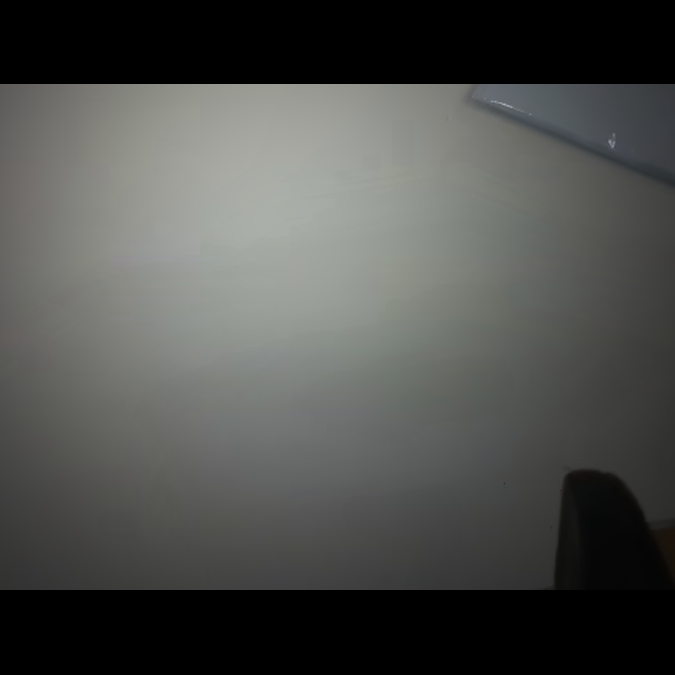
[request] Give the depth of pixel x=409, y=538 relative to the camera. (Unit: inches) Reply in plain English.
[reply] Looks like 18.1 inches.
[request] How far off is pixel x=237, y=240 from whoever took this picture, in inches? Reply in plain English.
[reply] Maybe 21.7 inches.
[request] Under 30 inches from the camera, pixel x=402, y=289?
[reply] yep
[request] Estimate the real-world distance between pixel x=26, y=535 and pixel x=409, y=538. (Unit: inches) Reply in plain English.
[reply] Roughly 8.1 inches in a straight line.
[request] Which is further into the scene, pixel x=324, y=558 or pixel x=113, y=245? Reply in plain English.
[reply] Pixel x=113, y=245 sits farther back.
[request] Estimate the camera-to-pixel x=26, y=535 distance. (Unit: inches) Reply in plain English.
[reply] Somewhere near 19.0 inches.
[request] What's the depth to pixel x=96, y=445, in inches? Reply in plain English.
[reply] I'd say 19.7 inches.
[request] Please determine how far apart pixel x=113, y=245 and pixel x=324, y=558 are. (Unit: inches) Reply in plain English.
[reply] 9.5 inches
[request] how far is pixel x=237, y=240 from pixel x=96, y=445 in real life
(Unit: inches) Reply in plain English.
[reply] It comes to 5.9 inches.
